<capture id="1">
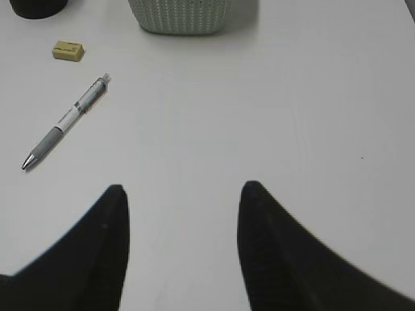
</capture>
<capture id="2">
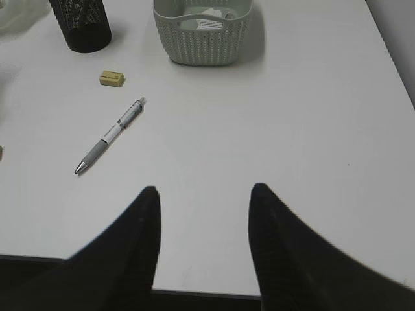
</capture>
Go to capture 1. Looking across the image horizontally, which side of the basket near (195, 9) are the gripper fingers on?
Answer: left
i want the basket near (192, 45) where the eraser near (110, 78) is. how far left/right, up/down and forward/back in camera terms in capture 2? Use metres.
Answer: left by 0.126m, then down by 0.048m, then forward by 0.010m
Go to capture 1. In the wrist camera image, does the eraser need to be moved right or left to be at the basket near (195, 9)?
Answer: right
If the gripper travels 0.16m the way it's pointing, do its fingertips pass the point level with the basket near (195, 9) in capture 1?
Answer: no
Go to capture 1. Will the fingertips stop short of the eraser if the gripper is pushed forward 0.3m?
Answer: yes
